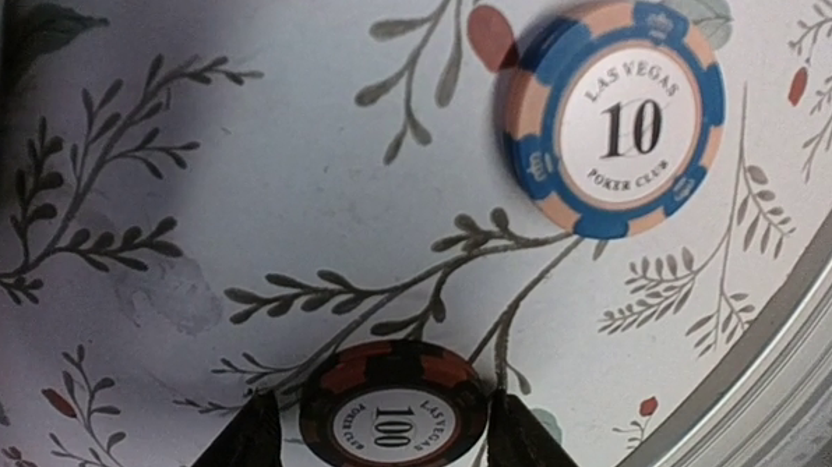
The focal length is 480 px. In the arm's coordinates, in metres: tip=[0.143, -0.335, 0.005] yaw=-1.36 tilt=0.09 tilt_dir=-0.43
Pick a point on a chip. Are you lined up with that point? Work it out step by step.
Chip: pixel (392, 407)
Spot straight below the gripper: (385, 417)
Offset right in the picture ≈ 0.001 m
Offset up in the picture ≈ 0.008 m
Picture right, in the arm's axes = (cos(yaw), sin(yaw)) = (cos(-1.36), sin(-1.36)) = (0.209, -0.978)
Picture up, in the arm's axes = (-sin(yaw), cos(yaw)) = (0.978, 0.209)
Move = offset right × picture right + offset up × picture up = 0.001 × (0.209, -0.978) + 0.008 × (0.978, 0.209) = (0.008, 0.001) m
Target = tip + move = (0.143, -0.335) + (0.008, 0.001) = (0.151, -0.334) m
Distance to move = √(0.008² + 0.001²) = 0.008 m
Lined up (within 0.02 m)? 0.008 < 0.02, so yes
